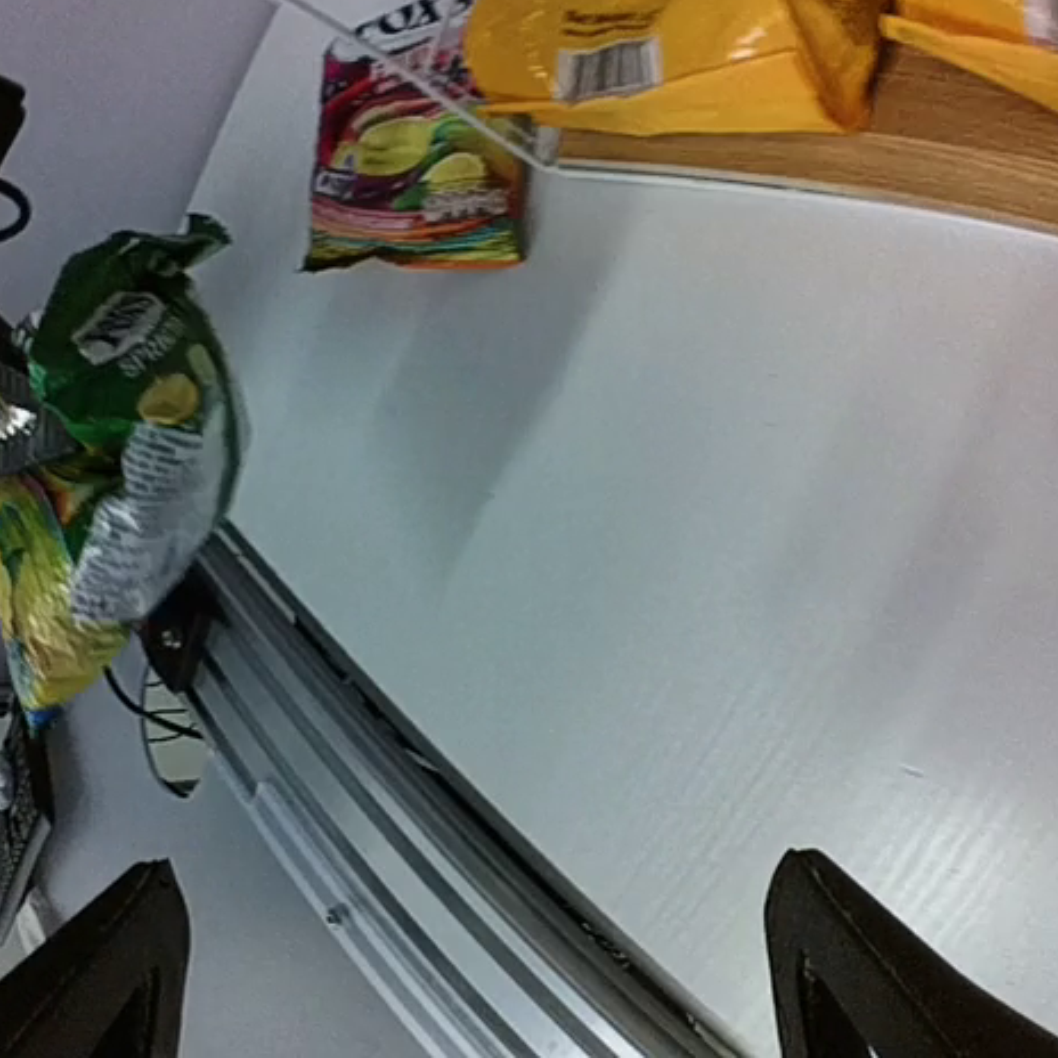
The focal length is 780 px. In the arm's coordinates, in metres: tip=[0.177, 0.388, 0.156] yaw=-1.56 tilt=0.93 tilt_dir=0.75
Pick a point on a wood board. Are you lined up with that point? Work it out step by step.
Wood board: at (958, 144)
Going straight down, the gripper lands at: (833, 749)
Error right in the picture ≈ 0.067 m
Error up in the picture ≈ 0.174 m
Picture right, in the arm's axes = (cos(yaw), sin(yaw)) = (cos(-1.56), sin(-1.56)) = (0.011, -1.000)
Picture up, in the arm's axes = (-sin(yaw), cos(yaw)) = (1.000, 0.011)
Move = error right · picture right + error up · picture up = 0.067 · (0.011, -1.000) + 0.174 · (1.000, 0.011) = (0.175, -0.065) m
New position = tip + move = (0.177, 0.388) + (0.175, -0.065) = (0.352, 0.323) m
Distance to move = √(0.175² + (-0.065)²) = 0.187 m
Lined up (within 0.02 m)? 0.187 ≥ 0.02, so no
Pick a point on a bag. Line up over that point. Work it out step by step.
Bag: at (628, 49)
Going straight down, the gripper lands at: (833, 749)
Error right in the picture ≈ -0.018 m
Error up in the picture ≈ 0.212 m
Picture right, in the arm's axes = (cos(yaw), sin(yaw)) = (cos(-1.56), sin(-1.56)) = (0.011, -1.000)
Picture up, in the arm's axes = (-sin(yaw), cos(yaw)) = (1.000, 0.011)
Move = error right · picture right + error up · picture up = -0.018 · (0.011, -1.000) + 0.212 · (1.000, 0.011) = (0.212, 0.020) m
New position = tip + move = (0.177, 0.388) + (0.212, 0.020) = (0.389, 0.408) m
Distance to move = √(0.212² + 0.020²) = 0.213 m
Lined up before the move (within 0.02 m)? 0.213 ≥ 0.02, so no
